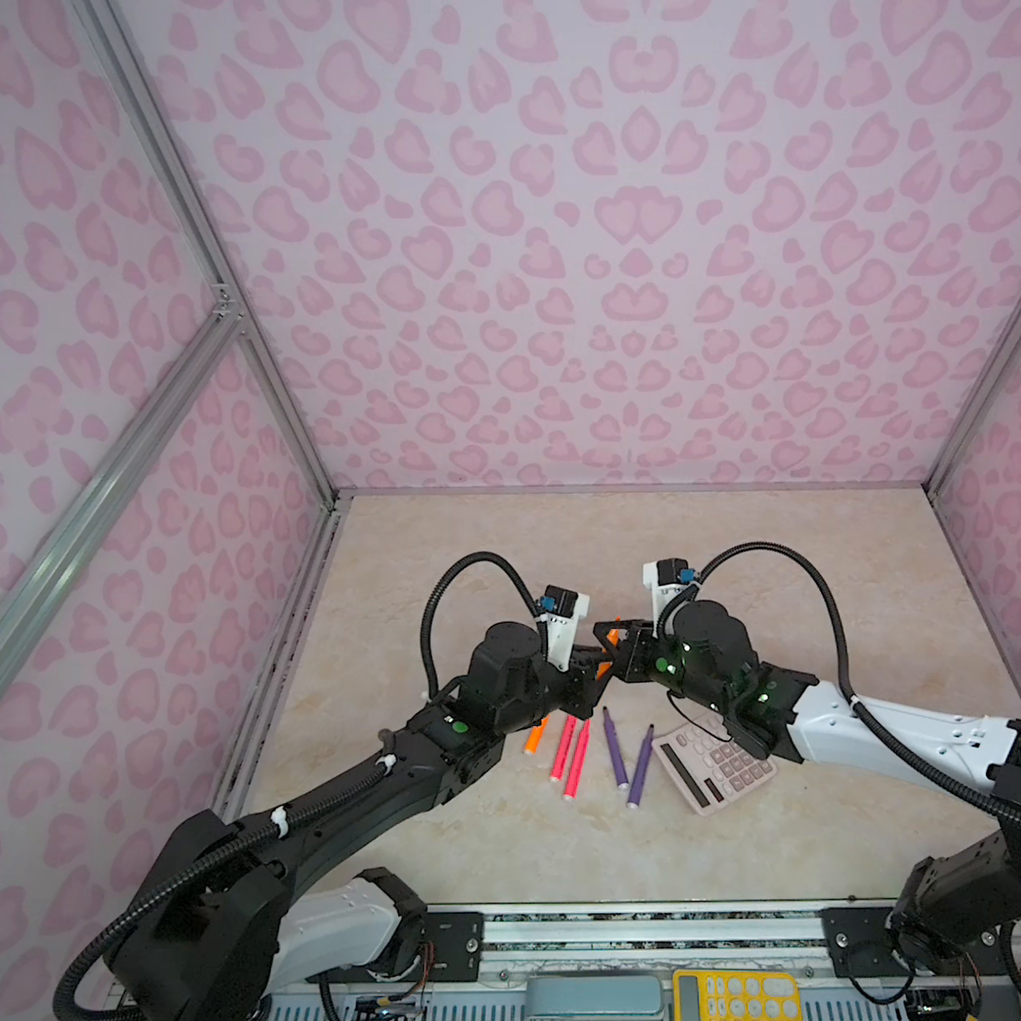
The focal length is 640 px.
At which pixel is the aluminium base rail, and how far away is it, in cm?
(858, 937), 75.4 cm
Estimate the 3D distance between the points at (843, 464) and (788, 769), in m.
0.615
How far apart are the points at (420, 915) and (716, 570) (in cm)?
49.3
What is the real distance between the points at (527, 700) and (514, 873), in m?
0.293
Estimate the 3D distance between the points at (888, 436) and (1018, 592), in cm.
34.7
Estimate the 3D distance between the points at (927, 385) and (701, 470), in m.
0.414
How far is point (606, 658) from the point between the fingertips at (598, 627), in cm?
4.9
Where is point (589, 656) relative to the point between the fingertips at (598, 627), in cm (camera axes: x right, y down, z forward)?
-1.1, 2.4, -7.3
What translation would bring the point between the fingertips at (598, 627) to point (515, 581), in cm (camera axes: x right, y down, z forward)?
-9.1, -6.5, -11.5
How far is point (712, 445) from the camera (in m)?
1.198
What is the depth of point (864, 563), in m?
1.119
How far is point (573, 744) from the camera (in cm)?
90.9
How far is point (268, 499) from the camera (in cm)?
107.8
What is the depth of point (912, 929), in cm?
65.6
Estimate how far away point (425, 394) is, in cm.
110.3
